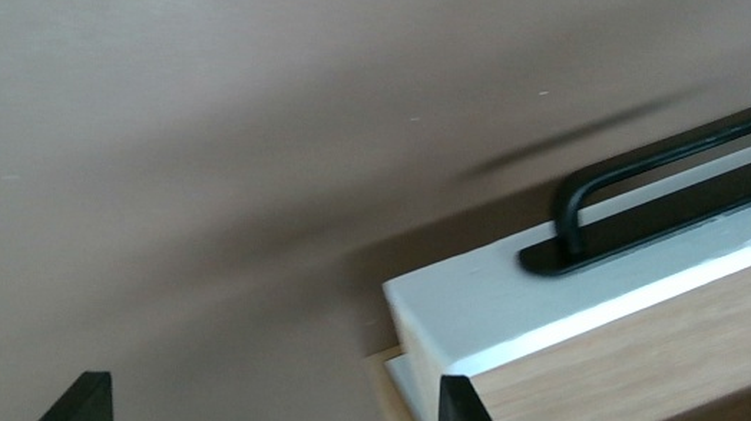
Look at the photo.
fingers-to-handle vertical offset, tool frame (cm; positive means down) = -4.3
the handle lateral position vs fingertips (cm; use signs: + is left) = -19.1
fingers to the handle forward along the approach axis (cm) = 9.4
